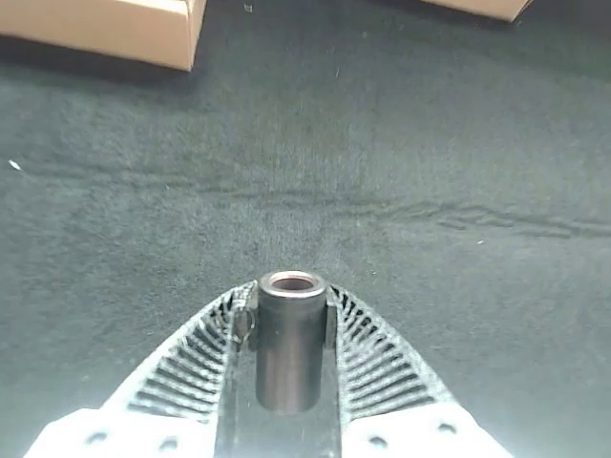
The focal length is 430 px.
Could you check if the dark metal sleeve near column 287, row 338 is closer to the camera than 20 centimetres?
yep

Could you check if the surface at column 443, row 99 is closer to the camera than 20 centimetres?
nope

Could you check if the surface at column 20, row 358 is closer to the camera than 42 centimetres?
yep

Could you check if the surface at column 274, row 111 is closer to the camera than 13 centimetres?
nope

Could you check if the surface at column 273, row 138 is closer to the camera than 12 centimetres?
nope

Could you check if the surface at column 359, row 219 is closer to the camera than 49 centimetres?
yep

